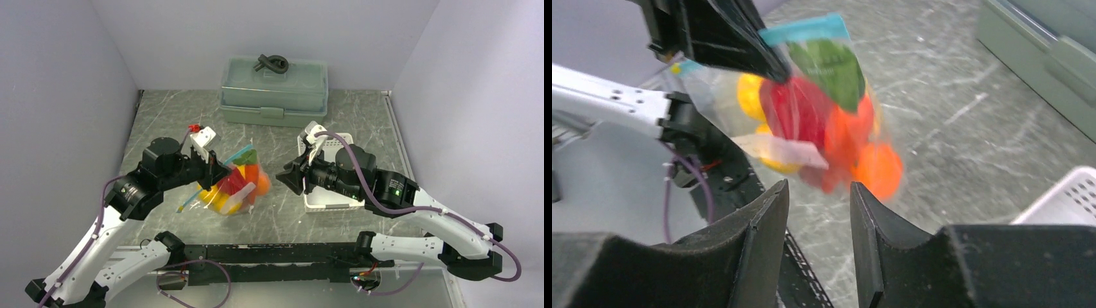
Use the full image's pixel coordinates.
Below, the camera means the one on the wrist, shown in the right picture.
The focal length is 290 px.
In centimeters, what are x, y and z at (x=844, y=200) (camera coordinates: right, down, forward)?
(3.6, 8.0, 48.9)

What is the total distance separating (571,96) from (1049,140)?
0.716 meters

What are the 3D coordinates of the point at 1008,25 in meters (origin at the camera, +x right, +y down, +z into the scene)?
(0.305, -0.211, 0.457)

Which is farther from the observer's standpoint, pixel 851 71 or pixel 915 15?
pixel 915 15

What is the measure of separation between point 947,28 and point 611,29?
0.693 meters

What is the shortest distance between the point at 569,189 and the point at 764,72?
0.642 meters

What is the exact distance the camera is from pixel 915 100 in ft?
1.756

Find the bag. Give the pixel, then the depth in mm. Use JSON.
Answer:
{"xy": [817, 120], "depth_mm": 252}

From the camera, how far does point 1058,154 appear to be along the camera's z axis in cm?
44.4

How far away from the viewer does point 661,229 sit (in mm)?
539

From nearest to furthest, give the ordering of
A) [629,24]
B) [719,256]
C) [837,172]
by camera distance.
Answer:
[719,256] < [837,172] < [629,24]

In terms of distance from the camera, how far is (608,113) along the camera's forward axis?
416 millimetres

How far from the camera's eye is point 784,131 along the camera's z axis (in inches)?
11.07

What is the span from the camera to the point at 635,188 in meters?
0.589

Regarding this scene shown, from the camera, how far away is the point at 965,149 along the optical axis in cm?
47.9

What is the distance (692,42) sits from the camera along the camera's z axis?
22.7 cm

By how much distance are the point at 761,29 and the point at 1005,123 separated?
0.446m

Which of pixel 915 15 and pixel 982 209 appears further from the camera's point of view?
pixel 915 15
